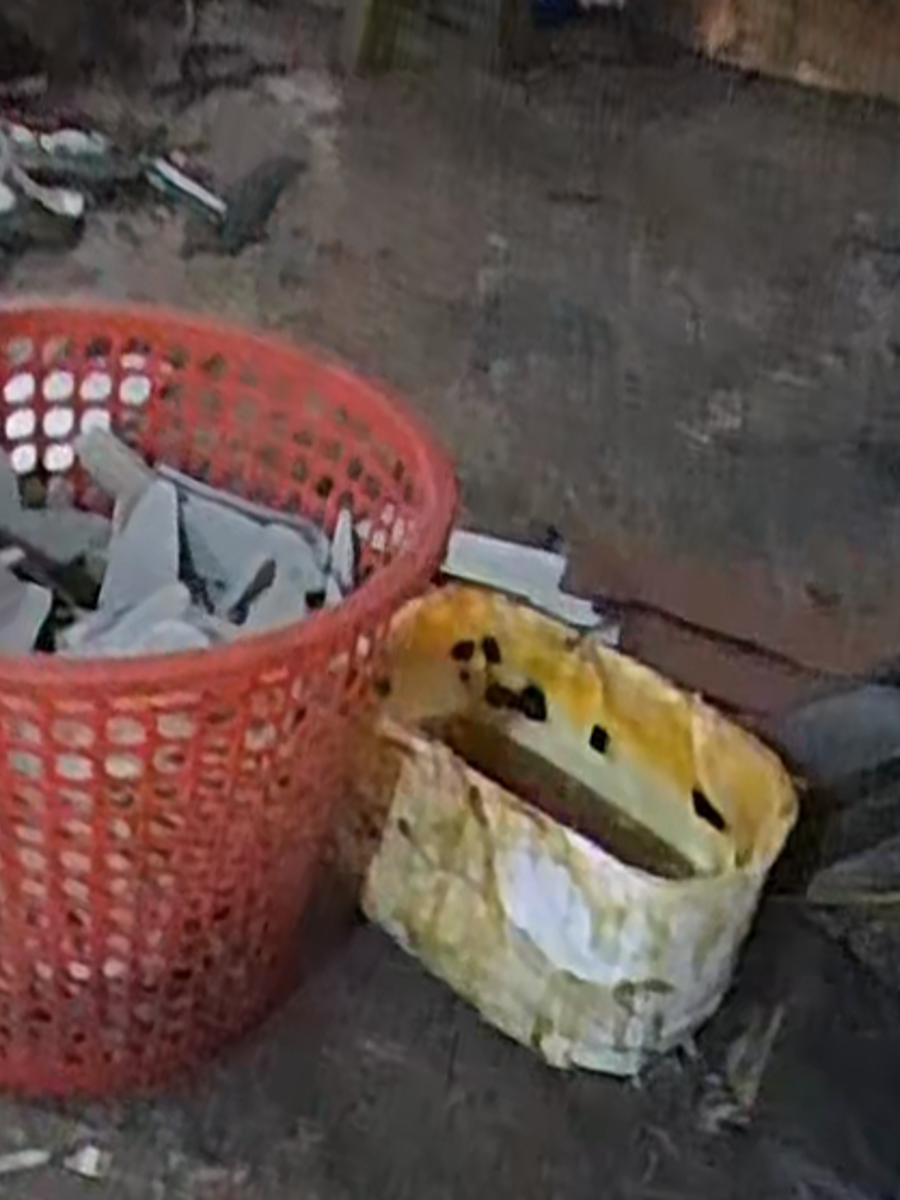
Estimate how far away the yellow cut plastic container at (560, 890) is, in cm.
73.0
